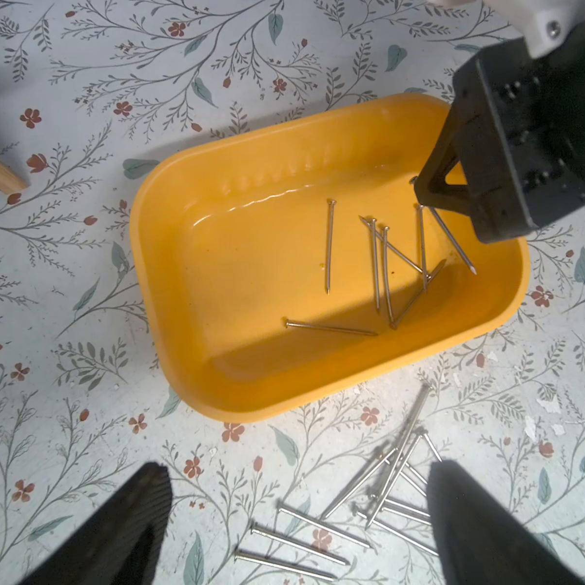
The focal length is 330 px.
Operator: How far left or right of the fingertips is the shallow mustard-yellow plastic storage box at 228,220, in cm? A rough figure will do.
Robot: Left: 5 cm.
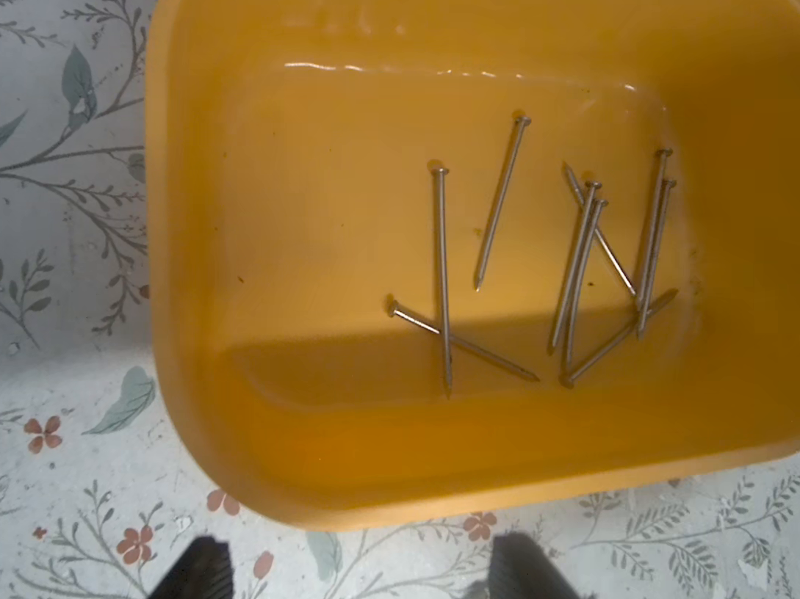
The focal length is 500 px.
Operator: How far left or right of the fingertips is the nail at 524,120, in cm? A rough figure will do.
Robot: Right: 7 cm.
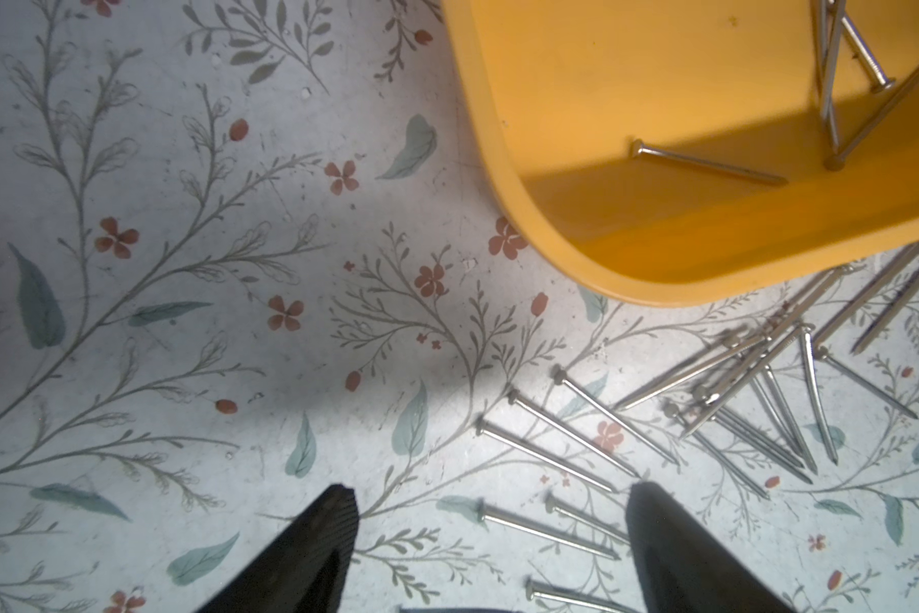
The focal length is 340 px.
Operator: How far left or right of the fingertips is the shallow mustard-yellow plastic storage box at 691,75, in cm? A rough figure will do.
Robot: Right: 8 cm.
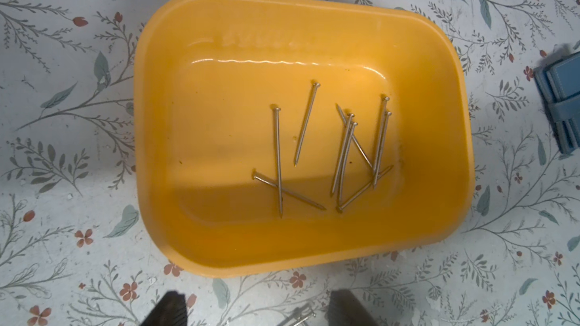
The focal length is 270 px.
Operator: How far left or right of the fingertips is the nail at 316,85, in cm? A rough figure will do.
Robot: Right: 6 cm.
